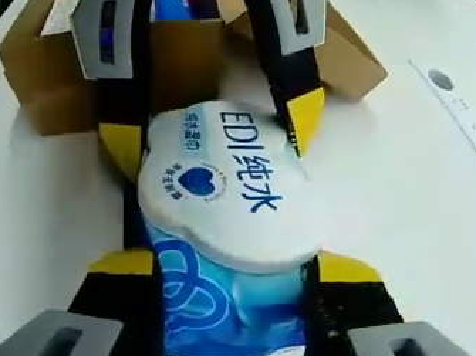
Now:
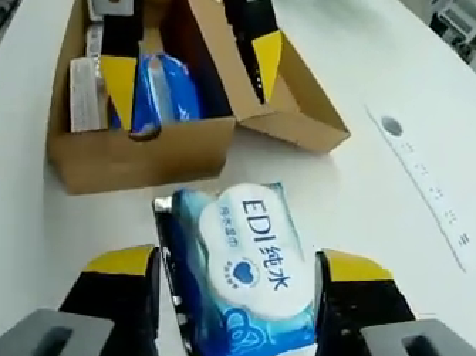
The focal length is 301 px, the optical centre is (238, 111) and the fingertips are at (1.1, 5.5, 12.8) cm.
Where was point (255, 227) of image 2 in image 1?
[232, 135]
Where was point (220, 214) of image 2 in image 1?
[184, 119]
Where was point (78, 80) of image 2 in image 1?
[60, 10]
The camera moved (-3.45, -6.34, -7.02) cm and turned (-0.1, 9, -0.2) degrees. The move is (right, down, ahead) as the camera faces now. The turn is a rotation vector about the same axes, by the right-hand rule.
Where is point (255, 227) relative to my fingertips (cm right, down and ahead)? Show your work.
In image 1: (232, 135)
Lens distortion: too large to triangulate
Depth ~ 21.0 cm
Right of the camera ~ 1.2 cm
Down from the camera ~ 8.6 cm
From the fingertips = (right, down, depth) - fingertips = (1.2, 8.6, 21.0) - (1.1, 5.5, 12.8) = (0.1, 3.1, 8.2) cm
Between the fingers? no
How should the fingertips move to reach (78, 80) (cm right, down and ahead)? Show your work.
In image 1: (60, 10)
Lens distortion: too large to triangulate
Depth ~ 27.1 cm
Right of the camera ~ -16.1 cm
Down from the camera ~ -3.2 cm
From the fingertips = (right, down, depth) - fingertips = (-16.1, -3.2, 27.1) - (1.1, 5.5, 12.8) = (-17.2, -8.7, 14.3) cm
Between the fingers? no
